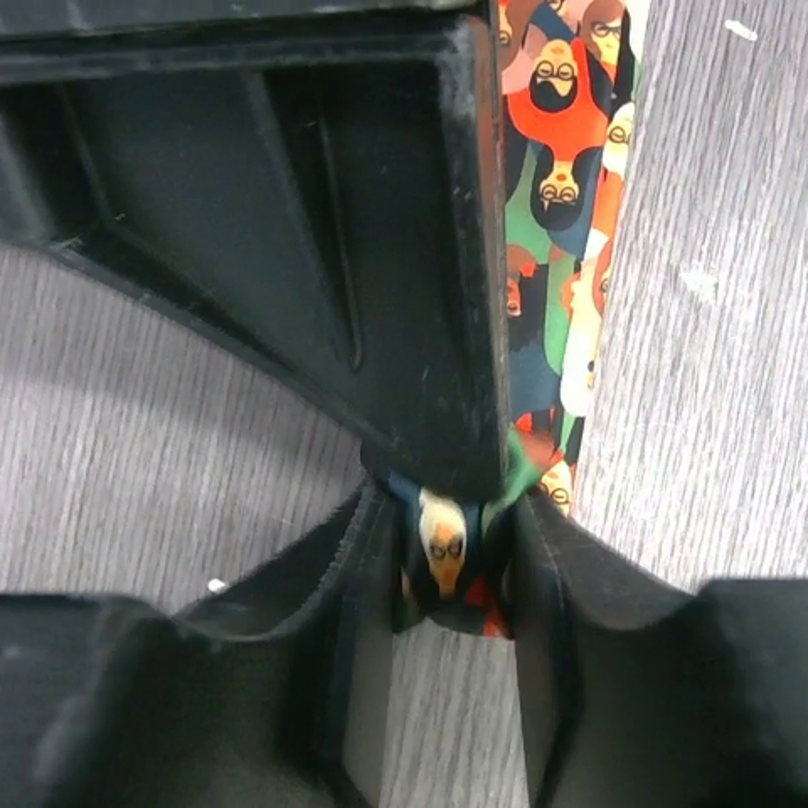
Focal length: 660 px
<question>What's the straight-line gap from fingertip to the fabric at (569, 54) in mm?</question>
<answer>Approximately 99 millimeters.</answer>
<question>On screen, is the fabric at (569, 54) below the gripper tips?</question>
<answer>No.</answer>
